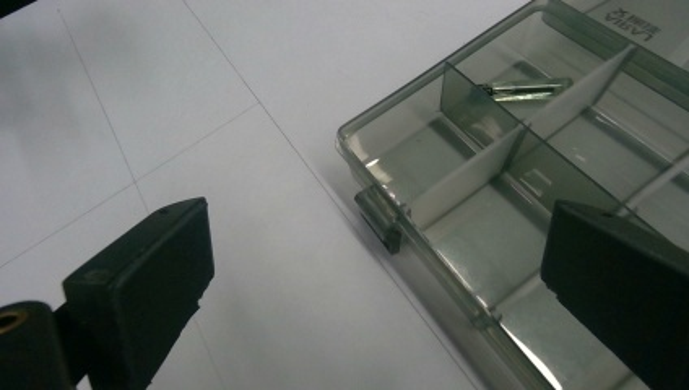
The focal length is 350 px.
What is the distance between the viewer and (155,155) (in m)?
0.23

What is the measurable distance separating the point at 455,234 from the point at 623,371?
0.273ft

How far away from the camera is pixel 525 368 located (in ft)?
0.37

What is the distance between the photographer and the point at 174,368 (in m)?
0.17

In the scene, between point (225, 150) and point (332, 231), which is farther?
point (225, 150)

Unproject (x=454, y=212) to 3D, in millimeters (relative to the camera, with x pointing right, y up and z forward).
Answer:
(55, -9, 177)

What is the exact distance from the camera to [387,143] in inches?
7.74

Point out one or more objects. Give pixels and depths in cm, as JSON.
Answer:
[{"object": "box", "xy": [488, 236], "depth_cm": 17.0}]

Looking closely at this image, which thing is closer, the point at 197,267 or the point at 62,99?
the point at 197,267

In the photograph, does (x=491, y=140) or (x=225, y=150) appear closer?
(x=491, y=140)

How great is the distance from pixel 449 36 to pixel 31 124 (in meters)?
0.30

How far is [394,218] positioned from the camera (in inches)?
5.72

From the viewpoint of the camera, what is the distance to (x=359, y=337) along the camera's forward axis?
0.530ft

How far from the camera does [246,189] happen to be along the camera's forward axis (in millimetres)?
205

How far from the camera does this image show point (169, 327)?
0.07 meters

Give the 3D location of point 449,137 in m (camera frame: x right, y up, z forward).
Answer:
(0.058, 0.032, 0.195)

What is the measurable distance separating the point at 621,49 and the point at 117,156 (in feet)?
0.94

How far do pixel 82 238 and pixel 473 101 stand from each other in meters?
0.23
